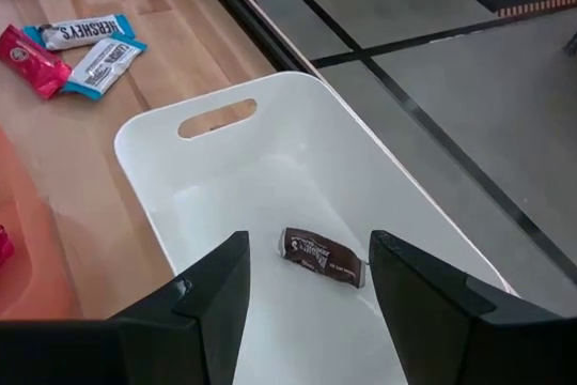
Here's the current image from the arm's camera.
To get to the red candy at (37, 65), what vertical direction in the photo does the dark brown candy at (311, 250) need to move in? up
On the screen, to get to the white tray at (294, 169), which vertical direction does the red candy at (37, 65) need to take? down
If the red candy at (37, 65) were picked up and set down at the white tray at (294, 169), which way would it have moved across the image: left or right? right
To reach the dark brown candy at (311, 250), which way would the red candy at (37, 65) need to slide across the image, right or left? right
